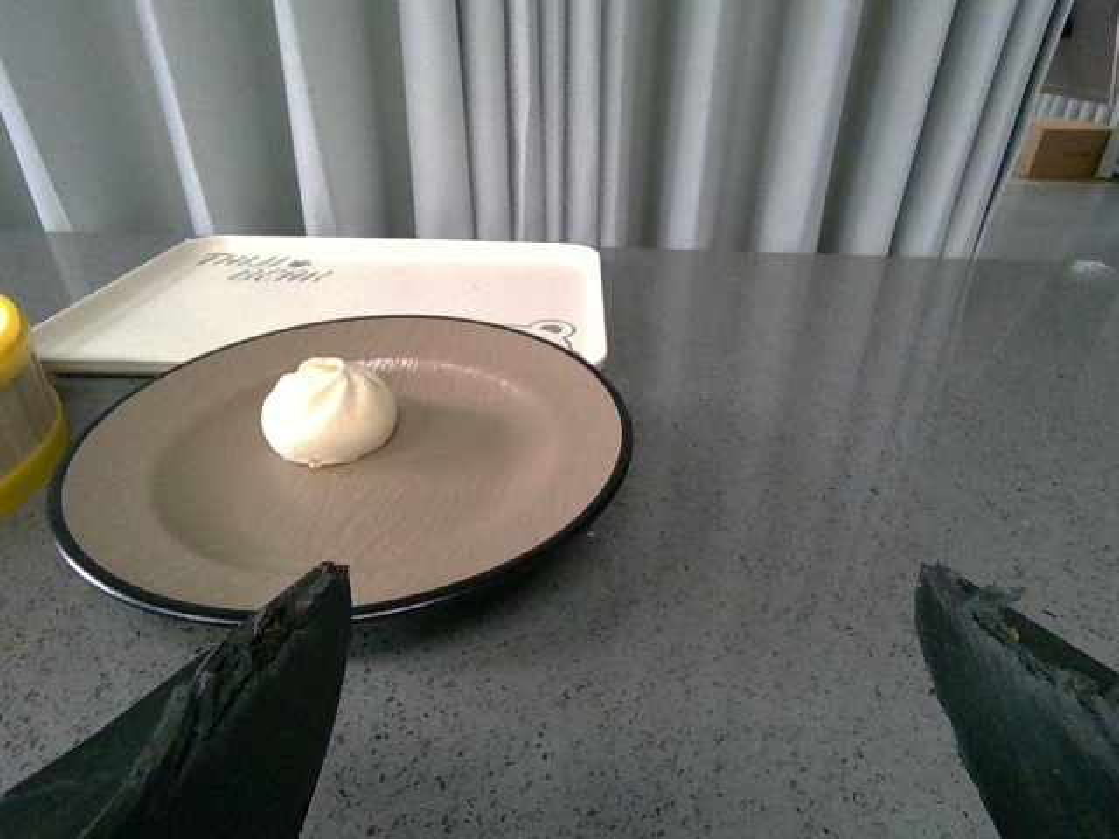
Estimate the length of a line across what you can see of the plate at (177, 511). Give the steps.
Physical size ≈ 21.3 cm
Edges: (57, 475), (628, 460)
Apparent size = √((628 - 57)² + (475 - 460)²) = 571 px
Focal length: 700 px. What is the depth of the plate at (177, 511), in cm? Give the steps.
Depth = focal length × physical size / apparent size = 700 × 21.3 / 571 = 26.1 cm
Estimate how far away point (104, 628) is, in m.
0.26
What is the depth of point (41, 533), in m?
0.30
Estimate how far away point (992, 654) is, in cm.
8.2
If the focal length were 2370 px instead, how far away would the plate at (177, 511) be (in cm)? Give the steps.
Depth = focal length × physical size / apparent size = 2370 × 21.3 / 571 = 88.4 cm
